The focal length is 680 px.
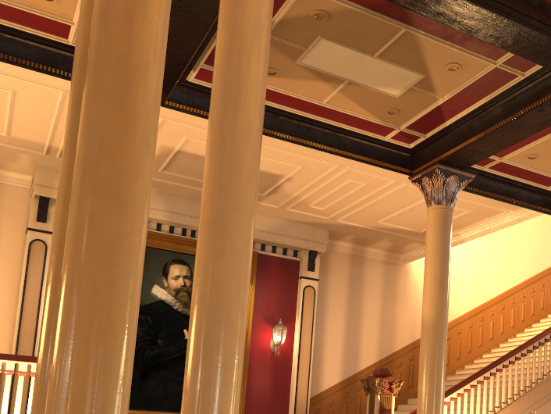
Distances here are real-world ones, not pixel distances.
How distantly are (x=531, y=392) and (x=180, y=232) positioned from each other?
6859mm

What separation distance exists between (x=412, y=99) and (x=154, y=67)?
5255mm

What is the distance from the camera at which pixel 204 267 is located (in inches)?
168

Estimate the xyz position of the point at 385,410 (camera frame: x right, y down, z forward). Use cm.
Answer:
(158, 288, 933)

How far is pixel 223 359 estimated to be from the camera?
4048 mm

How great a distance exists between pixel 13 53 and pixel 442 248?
539cm

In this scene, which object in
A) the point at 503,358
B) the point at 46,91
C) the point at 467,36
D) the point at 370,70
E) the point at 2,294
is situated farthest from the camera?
the point at 2,294

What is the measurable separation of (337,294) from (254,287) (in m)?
1.97

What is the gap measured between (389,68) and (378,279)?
746 cm

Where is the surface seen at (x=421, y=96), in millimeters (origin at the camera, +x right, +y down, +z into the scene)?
(1667, -1257, 8167)

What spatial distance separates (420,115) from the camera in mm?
8553

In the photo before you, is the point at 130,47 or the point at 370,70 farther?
the point at 370,70

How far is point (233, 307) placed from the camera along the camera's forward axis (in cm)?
417

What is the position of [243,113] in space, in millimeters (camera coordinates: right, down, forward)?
(-205, -565, 4555)

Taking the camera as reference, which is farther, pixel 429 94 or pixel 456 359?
pixel 456 359

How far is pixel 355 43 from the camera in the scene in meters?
7.34

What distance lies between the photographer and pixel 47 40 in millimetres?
7901

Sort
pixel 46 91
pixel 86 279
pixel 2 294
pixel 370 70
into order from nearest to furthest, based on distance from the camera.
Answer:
pixel 86 279 → pixel 370 70 → pixel 46 91 → pixel 2 294

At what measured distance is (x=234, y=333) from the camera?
4.13 m

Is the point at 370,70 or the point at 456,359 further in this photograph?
the point at 456,359

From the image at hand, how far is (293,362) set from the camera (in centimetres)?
1291

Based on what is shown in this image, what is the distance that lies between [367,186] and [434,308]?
3.11 m

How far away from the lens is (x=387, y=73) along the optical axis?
778 cm
